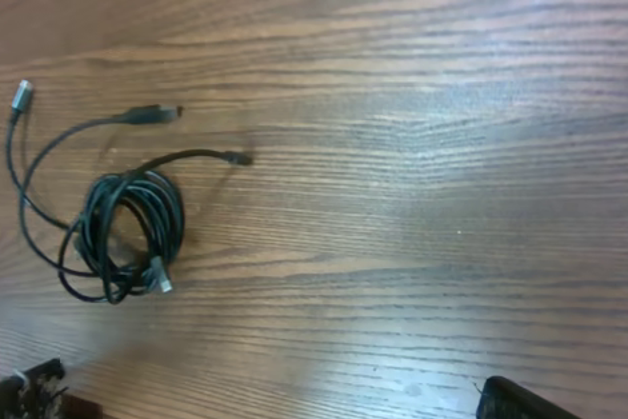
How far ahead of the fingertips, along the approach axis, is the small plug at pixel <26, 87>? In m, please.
0.353 m.
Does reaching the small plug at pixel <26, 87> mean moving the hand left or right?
Left.
